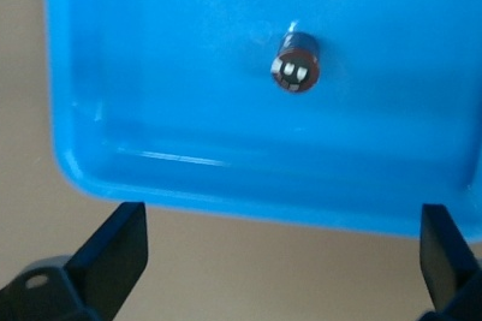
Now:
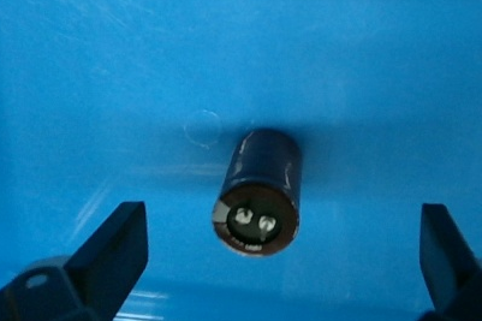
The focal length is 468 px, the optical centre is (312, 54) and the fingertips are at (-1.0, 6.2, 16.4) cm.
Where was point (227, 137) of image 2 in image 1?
[276, 36]
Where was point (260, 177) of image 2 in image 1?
[298, 47]
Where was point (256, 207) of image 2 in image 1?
[296, 63]
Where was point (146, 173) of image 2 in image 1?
[226, 61]
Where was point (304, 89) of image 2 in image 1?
[322, 8]
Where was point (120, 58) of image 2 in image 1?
out of view
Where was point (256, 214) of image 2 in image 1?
[296, 67]
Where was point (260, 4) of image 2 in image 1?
out of view
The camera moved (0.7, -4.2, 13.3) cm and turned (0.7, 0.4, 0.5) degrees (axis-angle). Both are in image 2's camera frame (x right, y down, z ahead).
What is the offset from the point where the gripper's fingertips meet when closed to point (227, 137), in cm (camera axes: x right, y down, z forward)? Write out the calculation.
In image 1: (276, 36)
Lens distortion: small
Corrected for the turn = (276, 36) rotated by (-0.7, -0.4, -0.5) degrees = (273, 42)
Disparity in y = 42 - 137 = -95 px
Pixels from centre = 42 - 54 = -12 px
Depth = (focal length * move down - pixels from centre * move ahead) / disparity = (468 * (-4.2) - (-12) * 13.3) / (-95) = (-1965.6 - (-159.6)) / (-95) = -1806 / (-95) = 19.0 cm
Right of the camera = (x - centre x) * depth / focal length = (227 - 312) * 19.0 / 468 = -3.5 cm
Down from the camera = (y - centre y) * depth / focal length = (137 - 54) * 19.0 / 468 = 3.4 cm
From the fingertips = (right, down, depth) - fingertips = (-3.5, 3.4, 19.0) - (-1.0, 6.2, 16.4) = (-2.5, -2.8, 2.6) cm
If I closed now, would that point be between the fingertips? no
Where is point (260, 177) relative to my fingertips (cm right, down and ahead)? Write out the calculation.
In image 1: (298, 47)
Lens distortion: small
Corrected for the turn = (298, 47) rotated by (-0.7, -0.4, -0.5) degrees = (295, 53)
Disparity in y = 53 - 177 = -124 px
Pixels from centre = 53 - 54 = -1 px
Depth = (focal length * move down - pixels from centre * move ahead) / disparity = (468 * (-4.2) - (-1) * 13.3) / (-124) = (-1965.6 - (-13.3)) / (-124) = -1952.3 / (-124) = 15.7 cm
Right of the camera = (x - centre x) * depth / focal length = (260 - 312) * 15.7 / 468 = -1.7 cm
Down from the camera = (y - centre y) * depth / focal length = (177 - 54) * 15.7 / 468 = 4.1 cm
From the fingertips = (right, down, depth) - fingertips = (-1.7, 4.1, 15.7) - (-1.0, 6.2, 16.4) = (-0.7, -2.1, -0.7) cm
If I closed now, would that point be between the fingertips? no
